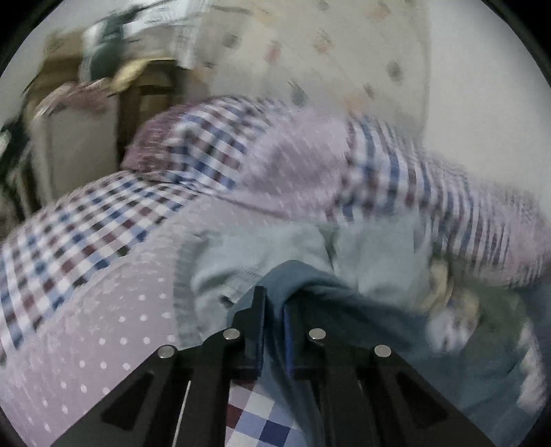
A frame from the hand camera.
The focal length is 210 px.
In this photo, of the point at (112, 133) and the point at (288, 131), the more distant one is the point at (112, 133).
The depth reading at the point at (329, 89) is 28.6 inches.
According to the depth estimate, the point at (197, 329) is 7.7 inches from the camera.
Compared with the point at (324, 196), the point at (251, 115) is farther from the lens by 2.7 inches.
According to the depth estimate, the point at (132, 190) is 16.2 inches from the camera.
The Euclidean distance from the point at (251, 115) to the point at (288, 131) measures 5.7 inches.
